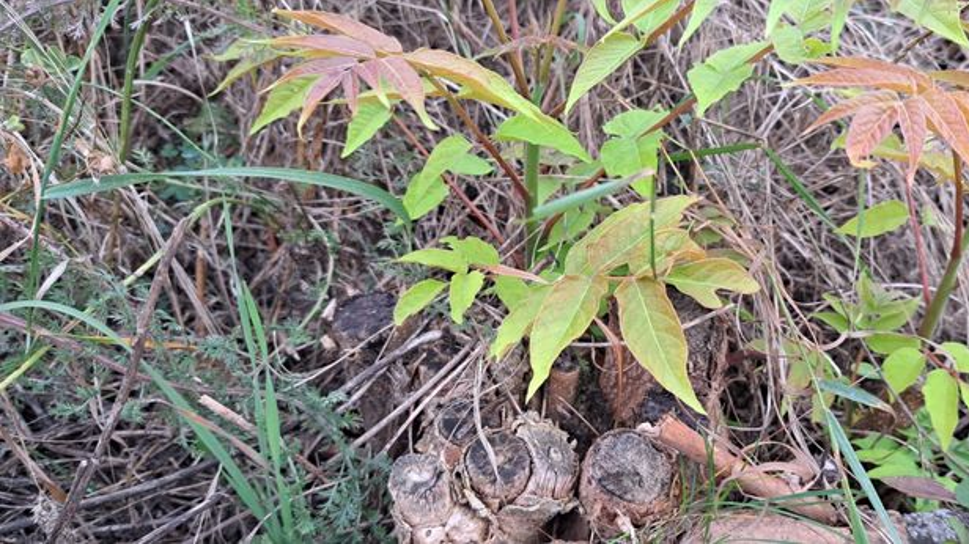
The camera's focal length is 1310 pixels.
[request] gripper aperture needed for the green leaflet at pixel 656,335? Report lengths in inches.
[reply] Best guess: 1.3in.
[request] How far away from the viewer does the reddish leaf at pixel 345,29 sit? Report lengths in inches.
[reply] Looks like 30.2in.
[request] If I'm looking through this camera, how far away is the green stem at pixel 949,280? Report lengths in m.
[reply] Estimated at 0.923m.
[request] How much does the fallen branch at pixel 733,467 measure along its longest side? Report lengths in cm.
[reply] close to 14.9cm
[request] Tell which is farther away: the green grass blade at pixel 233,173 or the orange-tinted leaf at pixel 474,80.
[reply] Probably the green grass blade.
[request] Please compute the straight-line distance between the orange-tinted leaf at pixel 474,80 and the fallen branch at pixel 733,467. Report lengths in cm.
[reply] Approximately 33.0cm.
